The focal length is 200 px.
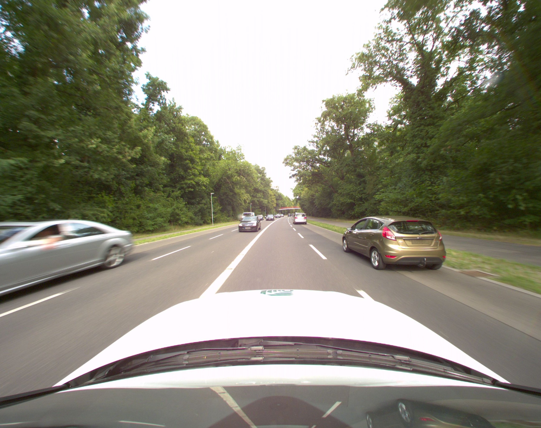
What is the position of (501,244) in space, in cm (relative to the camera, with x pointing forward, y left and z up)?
(823, -922, -127)

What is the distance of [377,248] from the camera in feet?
17.7

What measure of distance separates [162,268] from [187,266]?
2.21 feet

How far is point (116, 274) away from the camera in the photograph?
5.39 metres

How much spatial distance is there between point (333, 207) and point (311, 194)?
16270mm

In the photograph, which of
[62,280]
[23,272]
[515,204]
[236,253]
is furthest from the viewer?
[515,204]

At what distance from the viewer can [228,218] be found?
50626 mm

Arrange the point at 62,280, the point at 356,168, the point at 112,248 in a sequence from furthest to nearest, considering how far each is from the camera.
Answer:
1. the point at 356,168
2. the point at 112,248
3. the point at 62,280

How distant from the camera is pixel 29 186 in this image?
10.9 metres

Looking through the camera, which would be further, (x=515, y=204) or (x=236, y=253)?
(x=515, y=204)

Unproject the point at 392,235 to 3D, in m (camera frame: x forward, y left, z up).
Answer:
(4.85, -2.84, -0.54)

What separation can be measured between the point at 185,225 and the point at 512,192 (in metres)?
30.6

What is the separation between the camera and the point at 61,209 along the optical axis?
11961 mm

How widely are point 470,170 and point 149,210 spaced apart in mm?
24974

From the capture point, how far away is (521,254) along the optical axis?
653 cm

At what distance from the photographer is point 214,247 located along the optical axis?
973 centimetres

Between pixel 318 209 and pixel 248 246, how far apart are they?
5316cm

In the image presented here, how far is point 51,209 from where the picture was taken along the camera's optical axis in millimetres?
13272

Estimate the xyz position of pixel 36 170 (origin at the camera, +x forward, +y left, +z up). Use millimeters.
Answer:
(11089, 13038, 2268)

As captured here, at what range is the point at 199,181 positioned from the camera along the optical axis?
30677mm

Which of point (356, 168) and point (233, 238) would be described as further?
point (356, 168)

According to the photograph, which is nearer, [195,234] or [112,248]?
[112,248]

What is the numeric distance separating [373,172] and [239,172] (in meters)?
24.7
